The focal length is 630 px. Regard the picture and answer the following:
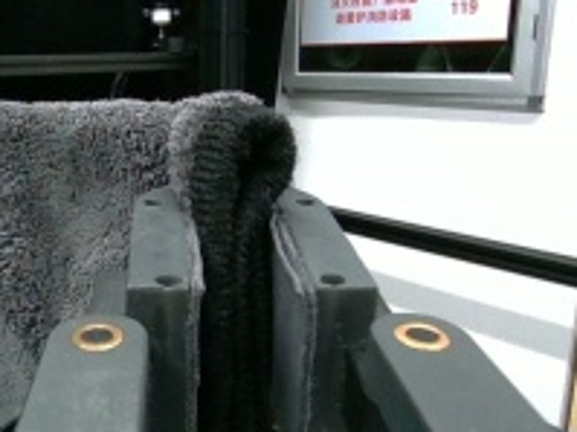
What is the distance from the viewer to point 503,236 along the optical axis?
1.425 metres

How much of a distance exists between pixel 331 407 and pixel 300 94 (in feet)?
5.295

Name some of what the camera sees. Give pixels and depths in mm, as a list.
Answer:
- towel (239, 285): 94 mm

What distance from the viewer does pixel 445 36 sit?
1.402m

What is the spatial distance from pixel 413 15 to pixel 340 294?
1.447 m

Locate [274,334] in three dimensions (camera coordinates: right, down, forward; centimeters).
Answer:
(-0.3, 1.8, 9.5)

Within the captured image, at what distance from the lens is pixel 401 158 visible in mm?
1526

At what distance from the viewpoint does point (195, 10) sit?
1424 millimetres

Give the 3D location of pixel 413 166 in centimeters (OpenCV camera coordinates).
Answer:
(27.5, -11.4, 151.4)

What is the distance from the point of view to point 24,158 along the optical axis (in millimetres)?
157

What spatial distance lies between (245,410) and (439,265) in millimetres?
1479

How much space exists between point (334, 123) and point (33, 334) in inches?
58.74

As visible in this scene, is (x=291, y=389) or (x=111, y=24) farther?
(x=111, y=24)

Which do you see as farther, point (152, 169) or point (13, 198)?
point (13, 198)

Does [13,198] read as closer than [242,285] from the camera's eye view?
No

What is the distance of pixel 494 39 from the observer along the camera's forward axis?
134.8 cm

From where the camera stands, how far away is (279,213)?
105mm

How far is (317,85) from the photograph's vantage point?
160.5 cm
